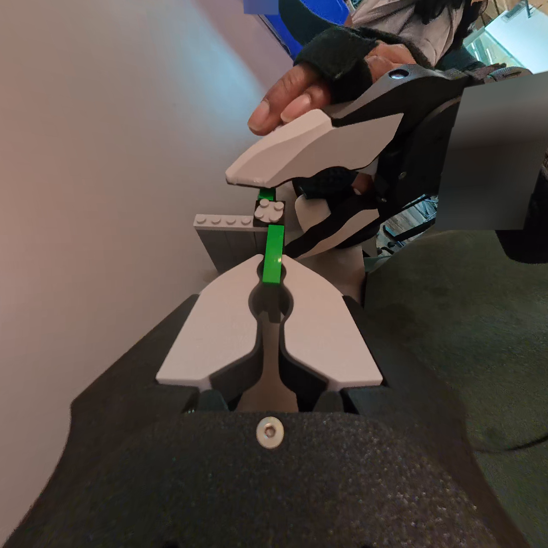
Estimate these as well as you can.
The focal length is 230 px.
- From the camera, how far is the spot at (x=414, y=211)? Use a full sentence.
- The camera is separated from the spot at (x=414, y=211) by 131.3 in.
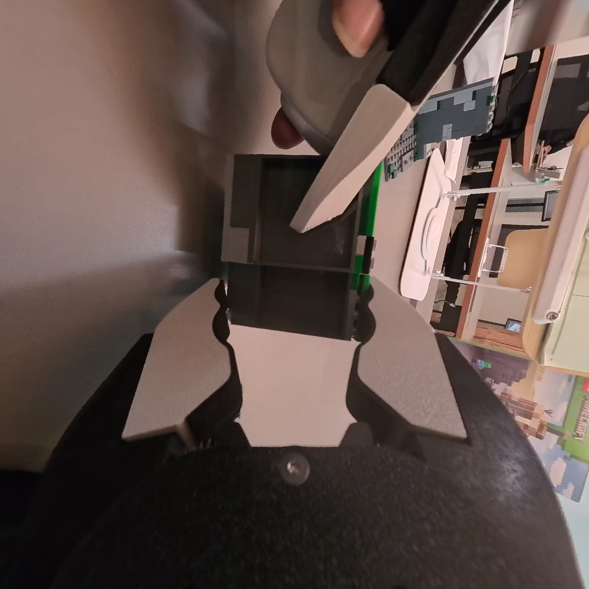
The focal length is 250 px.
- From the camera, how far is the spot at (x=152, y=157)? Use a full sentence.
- The camera is separated from the spot at (x=152, y=157) by 4.3 in.
